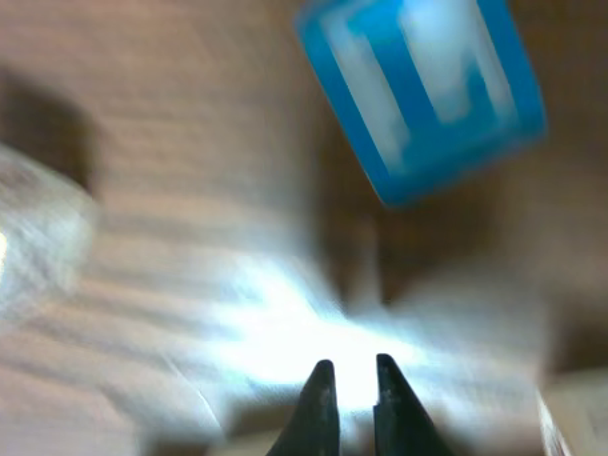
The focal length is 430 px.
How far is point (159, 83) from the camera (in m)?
0.103
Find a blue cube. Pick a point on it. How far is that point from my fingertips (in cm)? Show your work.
Where the fingertips would meet: at (342, 397), depth ≈ 9.5 cm
Blue cube: at (423, 68), depth ≈ 6.8 cm
Forward = object depth - fingertip depth = 6.8 - 9.5 = -2.7 cm
Right of the fingertips ≈ 1.3 cm
Down from the fingertips ≈ -6.1 cm
Straight-line distance = sqrt(forward^2 + right^2 + down^2) = sqrt((-2.7)^2 + 1.3^2 + (-6.1)^2) = 6.8 cm
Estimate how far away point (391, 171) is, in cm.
7.2
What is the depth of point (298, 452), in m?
0.061
